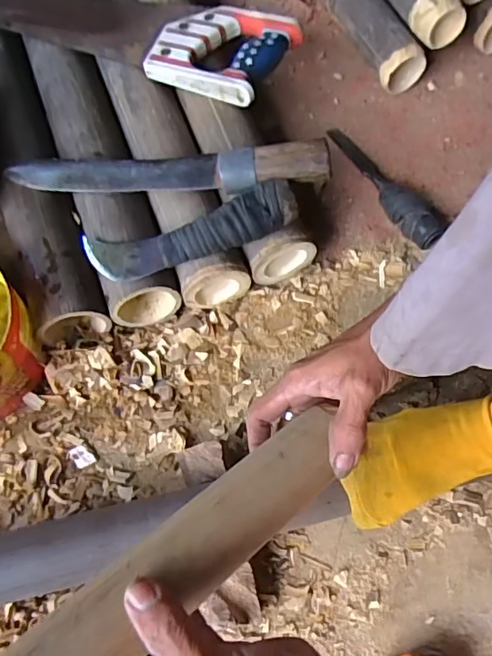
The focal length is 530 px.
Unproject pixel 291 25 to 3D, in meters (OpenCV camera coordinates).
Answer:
(0.052, -0.323, 0.610)

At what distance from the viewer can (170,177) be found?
55.2 centimetres

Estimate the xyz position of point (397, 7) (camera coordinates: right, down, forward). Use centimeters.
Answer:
(18.8, -38.7, 68.0)

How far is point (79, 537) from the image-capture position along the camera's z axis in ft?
1.355

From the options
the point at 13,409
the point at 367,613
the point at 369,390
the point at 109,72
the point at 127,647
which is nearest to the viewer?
the point at 127,647

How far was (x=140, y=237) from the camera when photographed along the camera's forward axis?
542mm

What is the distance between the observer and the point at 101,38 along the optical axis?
25.28 inches

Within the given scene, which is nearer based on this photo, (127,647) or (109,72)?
(127,647)

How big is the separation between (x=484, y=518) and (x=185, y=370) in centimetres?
33.8

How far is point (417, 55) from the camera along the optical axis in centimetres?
65.9

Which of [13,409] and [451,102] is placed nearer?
[13,409]

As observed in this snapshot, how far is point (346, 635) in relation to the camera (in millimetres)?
448

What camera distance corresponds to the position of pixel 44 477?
1.657ft

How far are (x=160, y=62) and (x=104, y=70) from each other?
7.4 cm

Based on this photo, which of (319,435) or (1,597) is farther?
(1,597)

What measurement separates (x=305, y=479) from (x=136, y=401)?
10.68 inches

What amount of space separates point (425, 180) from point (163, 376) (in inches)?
15.39

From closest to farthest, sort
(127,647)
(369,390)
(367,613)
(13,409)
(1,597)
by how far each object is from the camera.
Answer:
(127,647)
(369,390)
(1,597)
(367,613)
(13,409)

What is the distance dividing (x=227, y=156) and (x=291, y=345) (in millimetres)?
199

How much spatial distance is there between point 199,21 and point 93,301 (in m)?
0.343

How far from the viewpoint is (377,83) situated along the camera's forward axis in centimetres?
69.5

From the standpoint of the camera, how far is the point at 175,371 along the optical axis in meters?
0.557

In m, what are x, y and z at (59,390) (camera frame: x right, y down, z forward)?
(-0.188, 0.067, 0.546)
